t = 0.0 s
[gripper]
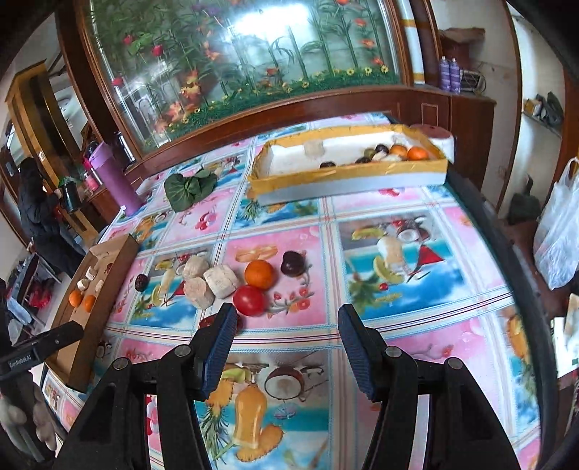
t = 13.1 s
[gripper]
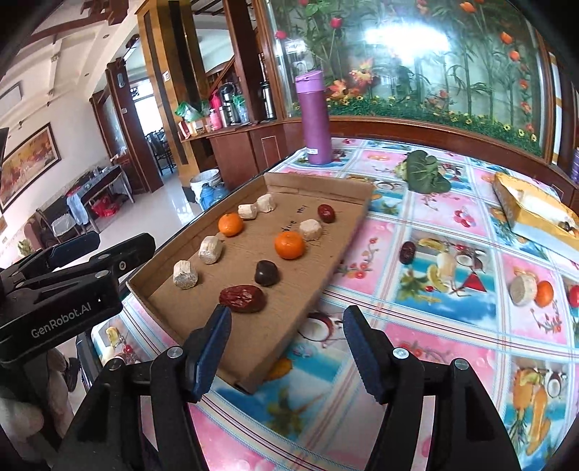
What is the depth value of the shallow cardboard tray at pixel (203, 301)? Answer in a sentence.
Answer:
The estimated depth of the shallow cardboard tray at pixel (203, 301) from the camera is 23.2 cm.
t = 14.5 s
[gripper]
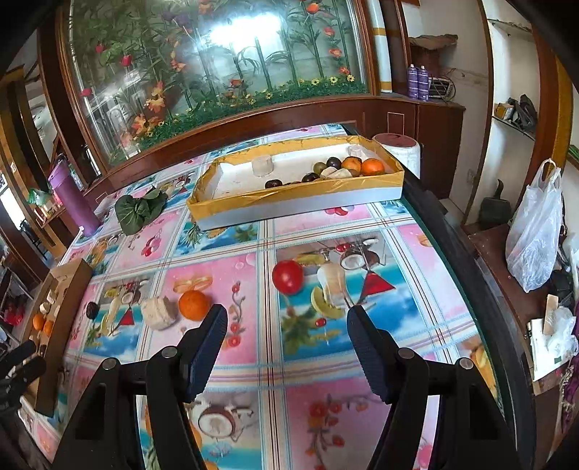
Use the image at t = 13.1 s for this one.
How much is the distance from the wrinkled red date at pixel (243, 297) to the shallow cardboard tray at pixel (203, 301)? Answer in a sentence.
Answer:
Taking depth into account, the wrinkled red date at pixel (243, 297) and the shallow cardboard tray at pixel (203, 301) are 6.4 cm apart.
